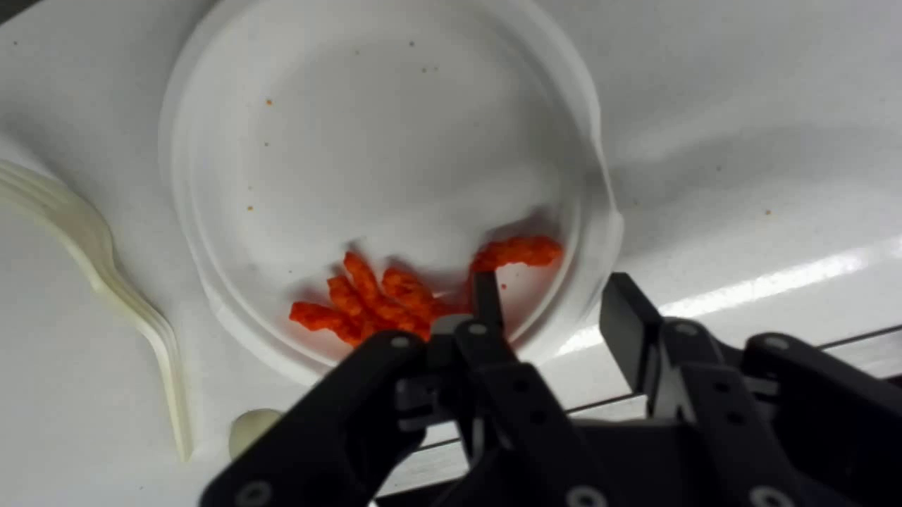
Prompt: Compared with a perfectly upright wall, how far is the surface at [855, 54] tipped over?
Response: 90°

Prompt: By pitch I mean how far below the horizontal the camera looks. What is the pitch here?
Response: 68°

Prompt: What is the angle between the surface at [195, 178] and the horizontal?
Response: 7°

